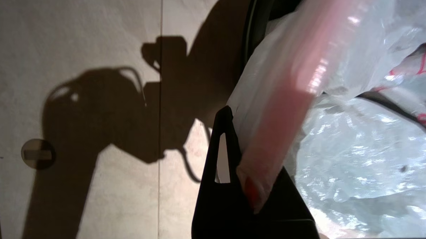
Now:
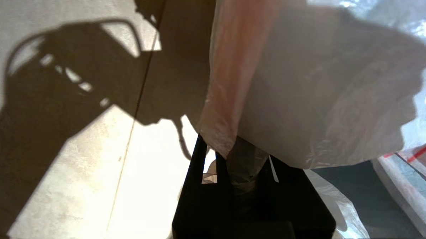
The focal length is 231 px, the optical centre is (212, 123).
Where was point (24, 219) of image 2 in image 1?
[90, 224]
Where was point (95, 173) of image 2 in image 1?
[138, 169]
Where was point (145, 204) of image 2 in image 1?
[185, 188]
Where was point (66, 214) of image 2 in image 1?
[122, 212]
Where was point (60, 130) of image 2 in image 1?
[104, 139]
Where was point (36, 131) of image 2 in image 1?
[86, 144]
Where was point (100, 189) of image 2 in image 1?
[145, 183]
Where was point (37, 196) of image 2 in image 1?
[96, 201]
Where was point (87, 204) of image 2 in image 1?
[137, 199]
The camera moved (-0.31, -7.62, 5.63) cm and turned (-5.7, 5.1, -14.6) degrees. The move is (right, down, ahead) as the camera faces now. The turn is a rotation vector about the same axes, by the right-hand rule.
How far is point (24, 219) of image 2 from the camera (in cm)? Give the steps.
Match in image 1: (90, 224)
Lens distortion: small
With the camera's turn undone = (90, 224) rotated by (5.7, -5.1, 14.6) degrees = (47, 166)
Parallax in y = 166 - 219 = -53 px
Pixels from centre = 166 - 123 = 43 px
Depth = (focal length * move down - pixels from centre * move ahead) / parallax = (231 * (-7.62) - 43 * 5.63) / (-53) = (-1760.22 - 242.09) / (-53) = -2002.31 / (-53) = 37.8 cm
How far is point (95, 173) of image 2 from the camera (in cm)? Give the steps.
Match in image 1: (138, 169)
Lens distortion: small
With the camera's turn undone = (138, 169) rotated by (5.7, -5.1, 14.6) degrees = (109, 124)
Parallax in y = 124 - 173 = -49 px
Pixels from centre = 124 - 123 = 1 px
Depth = (focal length * move down - pixels from centre * move ahead) / parallax = (231 * (-7.62) - 1 * 5.63) / (-49) = (-1760.22 - 5.63) / (-49) = -1765.85 / (-49) = 36.0 cm
